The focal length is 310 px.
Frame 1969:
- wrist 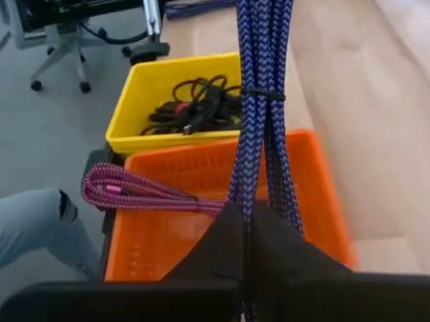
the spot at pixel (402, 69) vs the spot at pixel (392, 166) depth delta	8 cm
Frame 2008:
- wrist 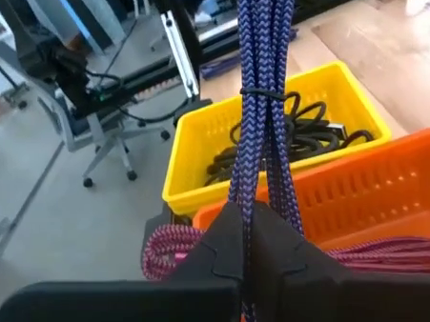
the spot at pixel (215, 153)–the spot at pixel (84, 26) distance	565 cm
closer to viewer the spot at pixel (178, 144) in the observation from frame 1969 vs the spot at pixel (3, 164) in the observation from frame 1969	The spot at pixel (178, 144) in the observation from frame 1969
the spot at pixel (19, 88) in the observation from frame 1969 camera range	210 cm
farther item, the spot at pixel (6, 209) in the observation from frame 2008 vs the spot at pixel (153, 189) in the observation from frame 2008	The spot at pixel (6, 209) in the observation from frame 2008
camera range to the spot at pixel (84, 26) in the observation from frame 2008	504 cm
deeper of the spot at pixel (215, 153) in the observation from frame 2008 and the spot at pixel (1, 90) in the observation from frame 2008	The spot at pixel (1, 90) in the observation from frame 2008
